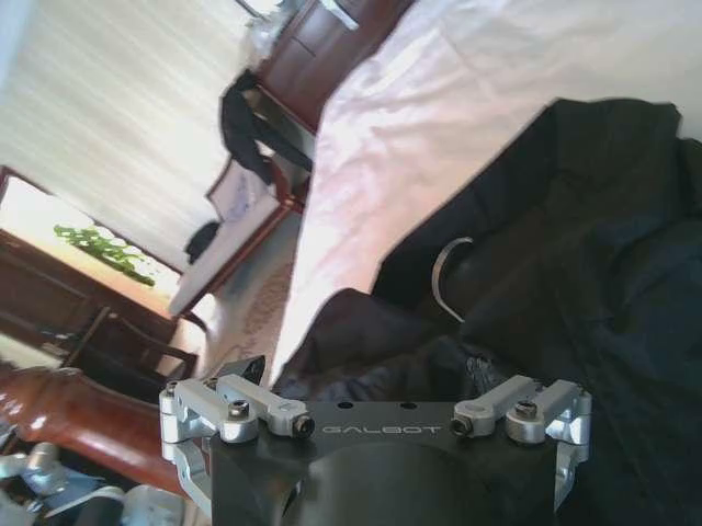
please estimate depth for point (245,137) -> Approximately 2.630 m.
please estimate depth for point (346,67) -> Approximately 2.656 m.
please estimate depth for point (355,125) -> Approximately 0.975 m.
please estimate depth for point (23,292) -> Approximately 4.071 m.
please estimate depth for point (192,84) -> Approximately 3.246 m.
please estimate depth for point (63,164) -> Approximately 3.682 m.
